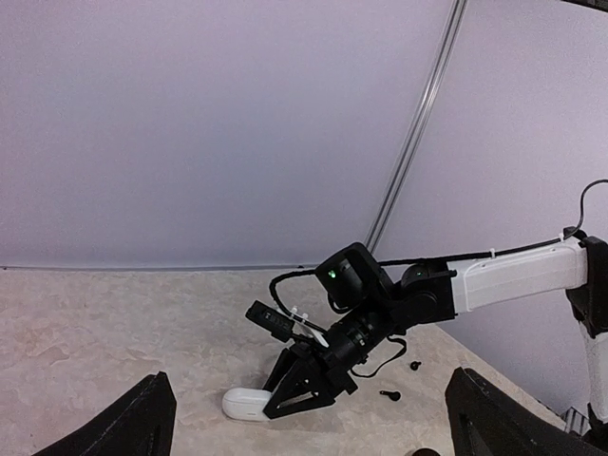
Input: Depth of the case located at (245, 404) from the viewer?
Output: From the look of it, the case located at (245, 404) is 13.6 inches from the camera.
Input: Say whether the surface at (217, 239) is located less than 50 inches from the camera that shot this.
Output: Yes
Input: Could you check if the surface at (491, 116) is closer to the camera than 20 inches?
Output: No
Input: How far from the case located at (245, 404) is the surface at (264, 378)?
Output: Straight-line distance, the surface at (264, 378) to the case located at (245, 404): 3.4 inches.
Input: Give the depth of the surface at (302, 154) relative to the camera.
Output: The estimated depth of the surface at (302, 154) from the camera is 28.2 inches.
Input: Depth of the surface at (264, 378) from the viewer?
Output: In camera coordinates, the surface at (264, 378) has a depth of 17.0 inches.
